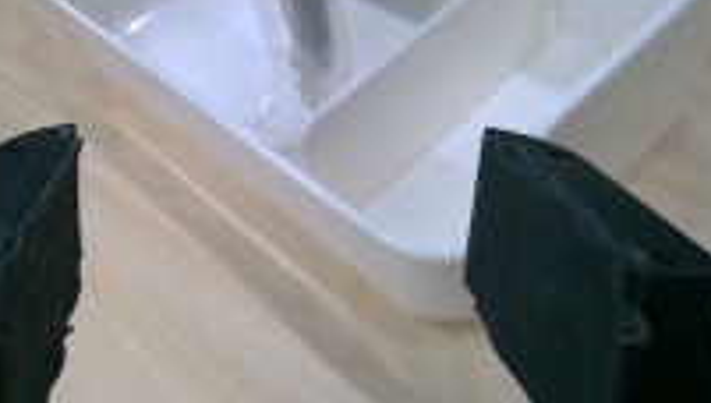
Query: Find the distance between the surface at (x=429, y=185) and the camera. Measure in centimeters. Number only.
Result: 27.7
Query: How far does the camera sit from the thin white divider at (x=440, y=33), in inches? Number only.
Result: 9.5
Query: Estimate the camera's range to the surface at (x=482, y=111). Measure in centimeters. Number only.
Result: 29.5
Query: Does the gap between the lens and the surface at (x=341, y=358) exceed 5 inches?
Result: Yes
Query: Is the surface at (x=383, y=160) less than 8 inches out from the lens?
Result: No
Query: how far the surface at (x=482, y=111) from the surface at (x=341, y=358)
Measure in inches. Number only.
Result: 4.3
